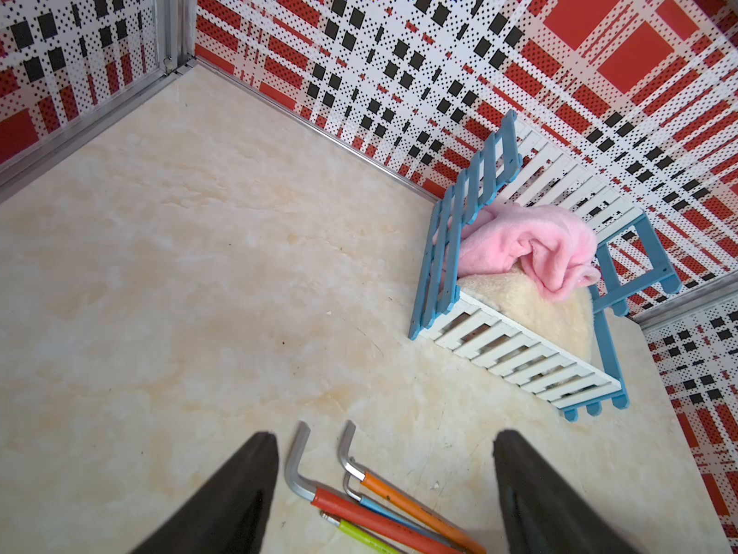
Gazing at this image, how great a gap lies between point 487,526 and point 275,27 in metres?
0.727

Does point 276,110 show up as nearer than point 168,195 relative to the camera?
No

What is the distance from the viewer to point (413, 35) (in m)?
0.481

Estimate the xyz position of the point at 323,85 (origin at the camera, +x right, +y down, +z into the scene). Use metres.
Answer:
(-0.081, -0.325, 0.563)

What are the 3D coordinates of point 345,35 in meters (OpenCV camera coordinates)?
(-0.036, -0.365, 0.499)

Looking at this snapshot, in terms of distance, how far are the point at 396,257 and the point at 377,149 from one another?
0.830ft

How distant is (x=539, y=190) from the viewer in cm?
53.0

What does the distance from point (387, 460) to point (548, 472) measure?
12.07 inches

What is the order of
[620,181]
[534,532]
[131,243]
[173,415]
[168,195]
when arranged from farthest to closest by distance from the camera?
[620,181] → [168,195] → [131,243] → [173,415] → [534,532]

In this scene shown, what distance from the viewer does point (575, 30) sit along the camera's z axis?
1.430 feet

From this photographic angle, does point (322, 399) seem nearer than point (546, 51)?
Yes

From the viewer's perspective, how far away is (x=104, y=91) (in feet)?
1.499

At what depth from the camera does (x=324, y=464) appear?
0.313 metres

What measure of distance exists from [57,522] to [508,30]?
0.696 meters

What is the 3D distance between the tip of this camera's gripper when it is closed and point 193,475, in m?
0.249

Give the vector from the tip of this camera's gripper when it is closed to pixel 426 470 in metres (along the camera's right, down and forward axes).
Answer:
(0.062, 0.157, 0.258)

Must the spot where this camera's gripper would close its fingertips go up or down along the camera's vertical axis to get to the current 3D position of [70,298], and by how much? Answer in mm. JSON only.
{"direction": "up", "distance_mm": 32}

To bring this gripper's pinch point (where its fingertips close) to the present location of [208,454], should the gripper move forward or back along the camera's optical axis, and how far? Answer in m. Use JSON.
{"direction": "forward", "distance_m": 0.181}

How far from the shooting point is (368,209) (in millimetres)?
536

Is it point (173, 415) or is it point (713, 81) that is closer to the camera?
point (173, 415)

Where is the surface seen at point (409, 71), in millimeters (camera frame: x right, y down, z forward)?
(70, -326, 520)

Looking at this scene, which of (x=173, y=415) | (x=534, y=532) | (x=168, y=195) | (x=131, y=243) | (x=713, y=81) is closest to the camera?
(x=534, y=532)

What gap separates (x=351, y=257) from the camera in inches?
18.18

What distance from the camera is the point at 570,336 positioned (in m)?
0.451

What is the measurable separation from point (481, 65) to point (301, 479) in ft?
1.943

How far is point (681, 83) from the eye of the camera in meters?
0.454

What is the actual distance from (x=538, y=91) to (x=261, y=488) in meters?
0.626
